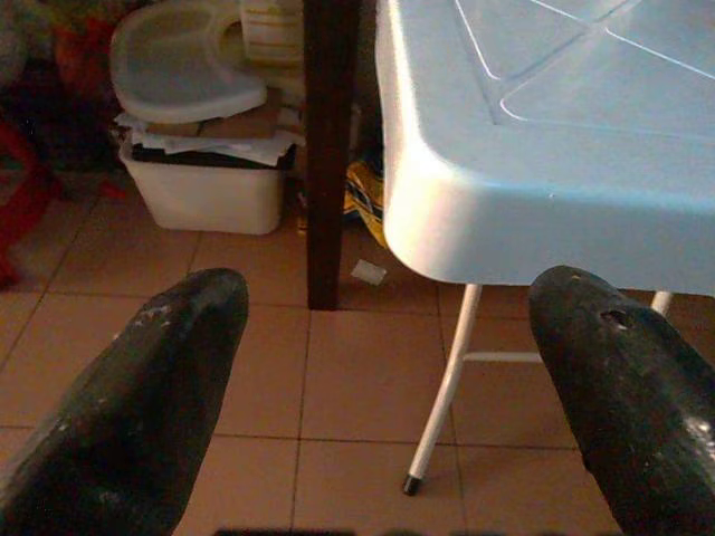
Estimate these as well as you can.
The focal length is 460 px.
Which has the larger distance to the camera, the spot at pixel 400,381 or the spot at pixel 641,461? The spot at pixel 400,381.
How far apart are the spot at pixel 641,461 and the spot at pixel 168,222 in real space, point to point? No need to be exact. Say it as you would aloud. One hundred three centimetres.
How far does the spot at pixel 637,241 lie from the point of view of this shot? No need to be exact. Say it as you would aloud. Fourteen centimetres.
